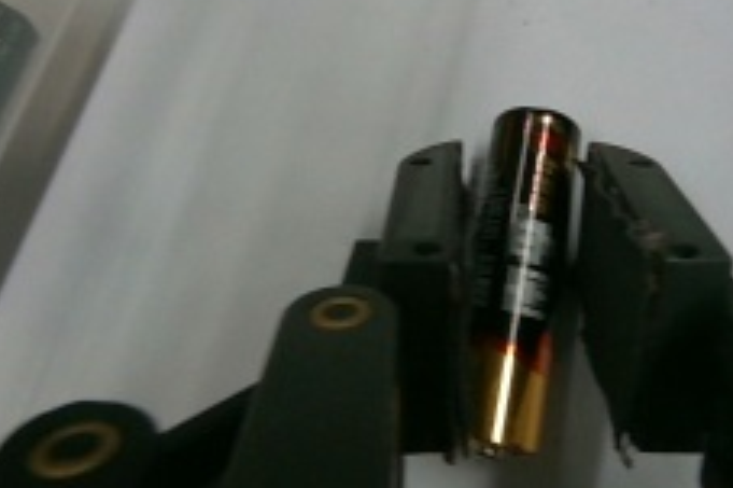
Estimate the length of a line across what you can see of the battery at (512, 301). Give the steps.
True size ≈ 4.3 cm
Endpoints: (492, 455), (537, 112)
Apparent size = √((537 - 492)² + (455 - 112)²) = 346 px
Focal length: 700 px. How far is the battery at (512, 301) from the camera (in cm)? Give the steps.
Depth = focal length × true size / apparent size = 700 × 4.3 / 346 = 8.7 cm
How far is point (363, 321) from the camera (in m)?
0.068
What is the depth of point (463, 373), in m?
0.079
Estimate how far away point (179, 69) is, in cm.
12.7
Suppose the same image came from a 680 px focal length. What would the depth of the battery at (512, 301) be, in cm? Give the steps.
Depth = focal length × true size / apparent size = 680 × 4.3 / 346 = 8.5 cm
